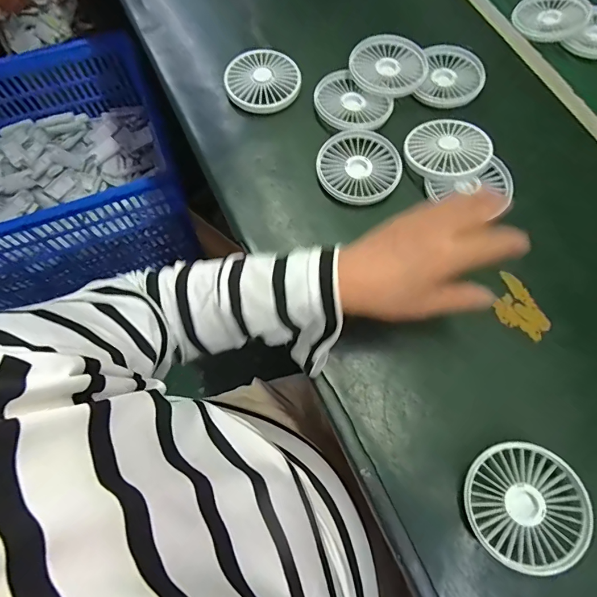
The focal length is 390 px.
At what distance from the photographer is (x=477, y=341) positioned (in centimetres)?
37.2

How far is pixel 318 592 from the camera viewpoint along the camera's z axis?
0.764ft

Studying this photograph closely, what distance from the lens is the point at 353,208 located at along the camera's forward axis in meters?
0.410

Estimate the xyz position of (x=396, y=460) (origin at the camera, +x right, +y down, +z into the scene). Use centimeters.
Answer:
(8.3, 13.7, 32.9)

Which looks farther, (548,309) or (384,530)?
(548,309)

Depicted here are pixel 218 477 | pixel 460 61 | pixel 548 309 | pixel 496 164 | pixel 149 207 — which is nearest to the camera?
pixel 218 477

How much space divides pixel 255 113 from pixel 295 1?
212 mm

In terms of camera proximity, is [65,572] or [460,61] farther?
[460,61]

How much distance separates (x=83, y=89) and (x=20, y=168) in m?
0.266

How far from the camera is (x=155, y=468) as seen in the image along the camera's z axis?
193 mm

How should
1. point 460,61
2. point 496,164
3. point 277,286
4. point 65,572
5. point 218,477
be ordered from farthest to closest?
point 460,61 > point 496,164 > point 277,286 > point 218,477 > point 65,572

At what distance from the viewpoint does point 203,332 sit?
0.325 m

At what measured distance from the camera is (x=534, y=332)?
36.1 cm

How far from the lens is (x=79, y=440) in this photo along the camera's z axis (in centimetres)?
17.2

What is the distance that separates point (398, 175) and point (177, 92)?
28.0cm

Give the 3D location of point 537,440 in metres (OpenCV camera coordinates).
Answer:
(0.197, 0.118, 0.320)

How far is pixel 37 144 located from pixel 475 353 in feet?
3.819

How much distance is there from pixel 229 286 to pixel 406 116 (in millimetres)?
300

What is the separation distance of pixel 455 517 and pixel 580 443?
12.7 centimetres

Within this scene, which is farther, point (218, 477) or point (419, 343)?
point (419, 343)

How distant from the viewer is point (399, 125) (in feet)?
1.445

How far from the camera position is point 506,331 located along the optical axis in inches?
14.38

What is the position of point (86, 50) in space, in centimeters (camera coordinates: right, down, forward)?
(-52.7, -61.6, 96.2)
